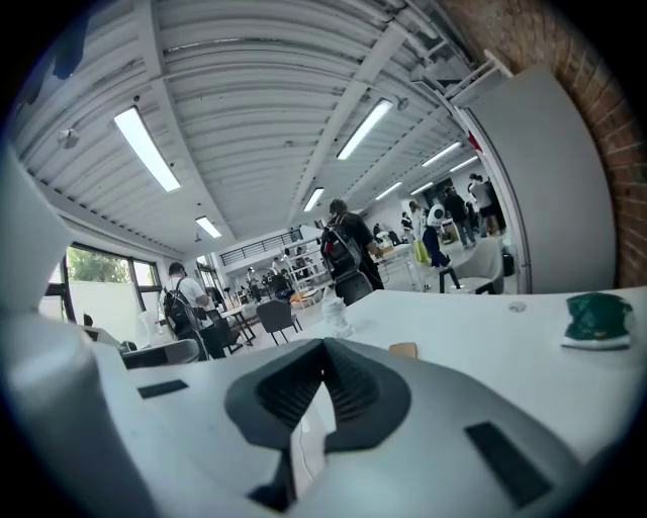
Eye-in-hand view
**dist the surface at (370, 155) to the point near (402, 350) (meters)?**
4.06

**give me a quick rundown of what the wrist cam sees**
The gripper's dark jaws are over a white table that has a green and white item on the right, a small tan piece and a crumpled-looking clear or white item near the far edge. Behind it is a busy room with people standing around, some wearing backpacks, plus chairs and more tables. There are windows on the left, a brick wall on the right and long strip lights on the ceiling.

**Report the depth value at the surface at (379, 157). (Unit: meters)**
3.34

**please estimate depth for the surface at (361, 172)
(Unit: meters)**
3.91

**Who is nearer to the camera, the point near (402, 350) or the surface at (370, 155)?**
point near (402, 350)

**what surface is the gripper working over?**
a white tabletop

